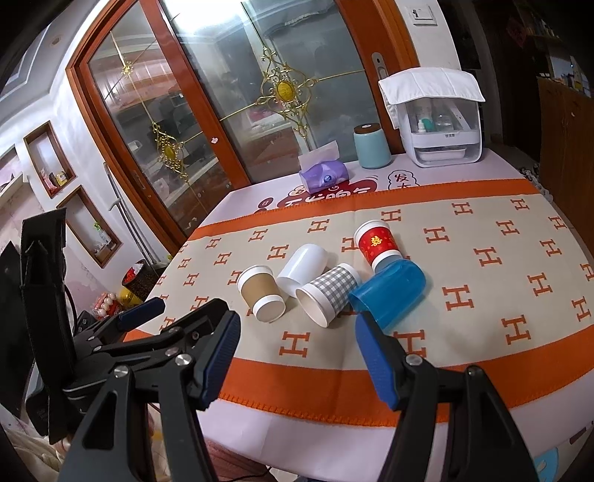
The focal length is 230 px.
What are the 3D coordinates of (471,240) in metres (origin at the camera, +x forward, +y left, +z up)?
(0.334, -0.324, 0.027)

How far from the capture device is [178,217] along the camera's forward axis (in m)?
1.31

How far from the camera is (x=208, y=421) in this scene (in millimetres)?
267

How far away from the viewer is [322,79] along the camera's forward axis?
0.61 meters

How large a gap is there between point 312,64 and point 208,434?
100.2cm

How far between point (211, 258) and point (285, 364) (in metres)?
0.41

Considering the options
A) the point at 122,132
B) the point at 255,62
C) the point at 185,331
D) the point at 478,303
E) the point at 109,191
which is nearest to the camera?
the point at 185,331

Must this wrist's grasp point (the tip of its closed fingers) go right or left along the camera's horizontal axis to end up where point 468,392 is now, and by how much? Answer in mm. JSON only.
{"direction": "right", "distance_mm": 63}

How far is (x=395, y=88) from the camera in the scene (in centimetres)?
42.8

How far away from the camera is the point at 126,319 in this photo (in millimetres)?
151

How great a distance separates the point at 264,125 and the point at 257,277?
674 mm

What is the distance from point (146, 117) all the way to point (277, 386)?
1.29 meters

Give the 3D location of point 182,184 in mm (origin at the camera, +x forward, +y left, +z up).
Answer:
(1126, 650, 398)

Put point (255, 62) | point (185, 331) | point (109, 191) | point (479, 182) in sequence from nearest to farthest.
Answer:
point (185, 331)
point (479, 182)
point (255, 62)
point (109, 191)

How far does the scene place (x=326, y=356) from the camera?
11.76 inches

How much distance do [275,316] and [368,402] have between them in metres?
0.21

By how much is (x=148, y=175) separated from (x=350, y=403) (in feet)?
4.79

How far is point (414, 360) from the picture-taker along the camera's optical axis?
0.08 m

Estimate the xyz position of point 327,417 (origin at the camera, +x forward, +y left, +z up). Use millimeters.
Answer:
(231, -38, -205)

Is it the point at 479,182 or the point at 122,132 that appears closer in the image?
the point at 479,182

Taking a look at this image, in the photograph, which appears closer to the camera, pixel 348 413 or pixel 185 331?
pixel 185 331

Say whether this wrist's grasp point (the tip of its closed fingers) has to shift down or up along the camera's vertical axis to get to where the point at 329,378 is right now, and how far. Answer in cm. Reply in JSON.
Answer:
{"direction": "down", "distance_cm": 13.0}

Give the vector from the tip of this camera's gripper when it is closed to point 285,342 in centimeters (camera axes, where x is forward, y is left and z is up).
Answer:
(21.1, 2.0, -10.1)

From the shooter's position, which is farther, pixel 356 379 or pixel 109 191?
pixel 109 191

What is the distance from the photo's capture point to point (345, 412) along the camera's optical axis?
0.750 ft

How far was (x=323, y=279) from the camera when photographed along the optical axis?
32.5 cm

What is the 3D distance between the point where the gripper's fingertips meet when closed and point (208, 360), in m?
0.06
